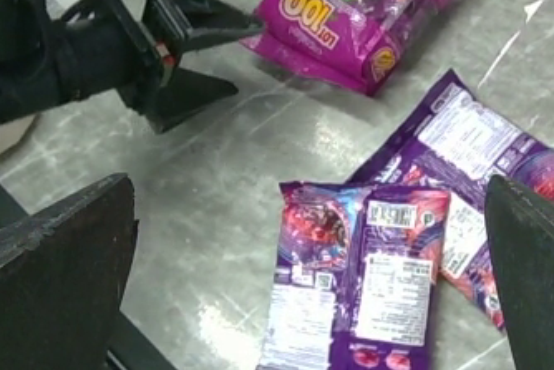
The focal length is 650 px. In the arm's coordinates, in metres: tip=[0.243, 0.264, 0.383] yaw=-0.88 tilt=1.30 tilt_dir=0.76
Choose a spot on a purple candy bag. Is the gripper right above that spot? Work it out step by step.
Purple candy bag: pixel (349, 339)
Going straight down, the gripper lands at: (463, 335)
Gap right in the picture ≈ -0.078 m
Gap up in the picture ≈ -0.003 m
Picture right, in the arm's axes = (cos(yaw), sin(yaw)) = (cos(-0.88), sin(-0.88)) = (0.637, -0.771)
Picture up, in the arm's axes = (-sin(yaw), cos(yaw)) = (0.771, 0.637)
Move = gap right · picture right + gap up · picture up = -0.078 · (0.637, -0.771) + (-0.003) · (0.771, 0.637) = (-0.052, 0.058) m
New position = tip + move = (0.243, 0.264) + (-0.052, 0.058) = (0.191, 0.322) m
Length of the move = √((-0.052)² + 0.058²) = 0.078 m
Lined up (within 0.02 m)? 0.078 ≥ 0.02, so no
